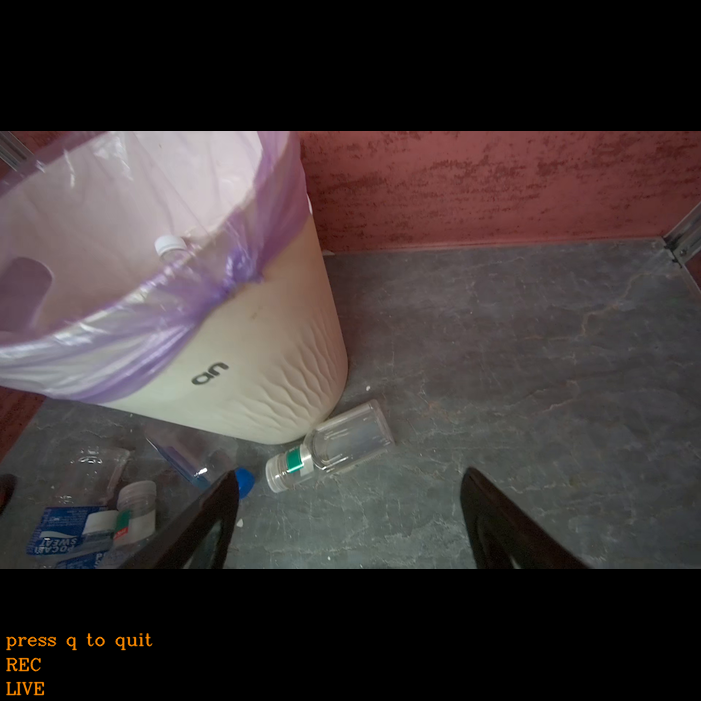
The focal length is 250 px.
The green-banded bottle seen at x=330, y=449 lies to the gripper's left.
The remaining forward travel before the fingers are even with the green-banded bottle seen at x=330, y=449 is 16.5 centimeters.
